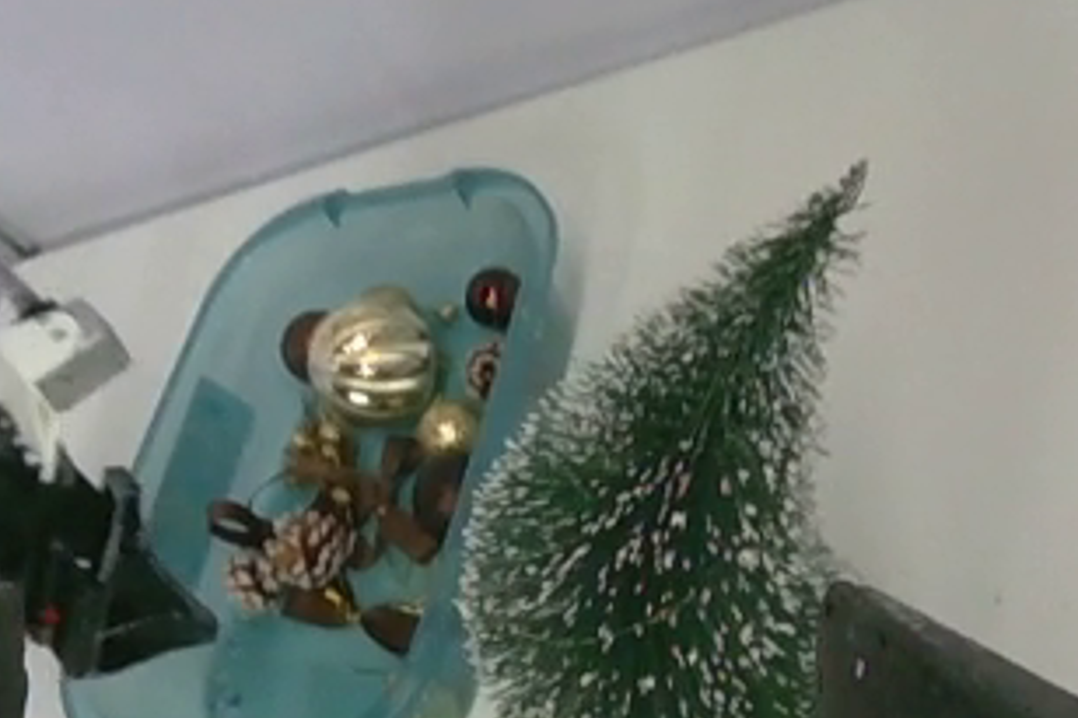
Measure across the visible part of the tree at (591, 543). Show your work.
Physical size ≈ 8.0 cm
Opposite edges: (467, 542), (821, 546)
Apparent size = √((821 − 467)² + (546 − 542)²) = 354 px
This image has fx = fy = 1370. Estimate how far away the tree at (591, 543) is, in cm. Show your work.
Depth = focal length × physical size ÷ apparent size = 1370 × 8.0 ÷ 354 = 31.0 cm
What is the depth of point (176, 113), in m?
1.029
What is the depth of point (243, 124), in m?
1.028
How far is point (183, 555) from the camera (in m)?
0.811
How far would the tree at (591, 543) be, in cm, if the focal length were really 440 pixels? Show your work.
Depth = focal length × physical size ÷ apparent size = 440 × 8.0 ÷ 354 = 9.9 cm
